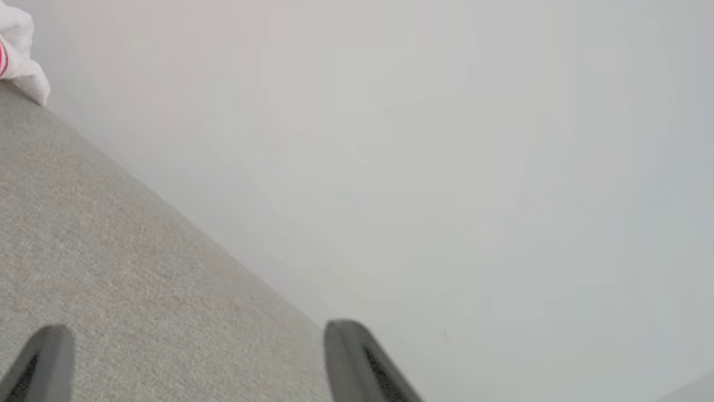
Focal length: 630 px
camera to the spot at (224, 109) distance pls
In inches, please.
About 22.9 inches.

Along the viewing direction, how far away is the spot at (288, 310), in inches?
The depth is 17.5 inches.

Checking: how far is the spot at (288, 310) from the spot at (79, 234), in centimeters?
Roughly 17.1 centimeters.

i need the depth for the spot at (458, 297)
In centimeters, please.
73.8 centimeters, roughly.

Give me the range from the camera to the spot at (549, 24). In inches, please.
It's about 23.4 inches away.

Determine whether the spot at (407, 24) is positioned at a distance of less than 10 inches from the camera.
no

